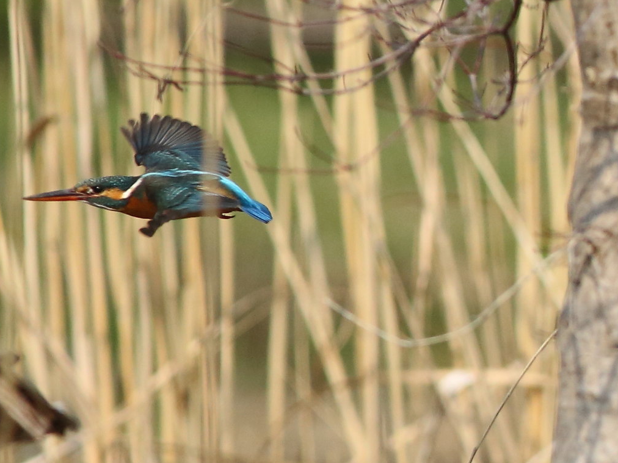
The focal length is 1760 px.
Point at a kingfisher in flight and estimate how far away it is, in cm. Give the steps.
Pixel: (166, 179)
Edges: (27, 196), (261, 204)
Apparent size = √((261 − 27)² + (204 − 196)²) = 234 px
Physical size ≈ 14.6 cm
Distance from the camera = focal length × physical size / apparent size = 1760 × 14.6 / 234 = 109.8 cm
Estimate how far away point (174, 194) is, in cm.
108.0
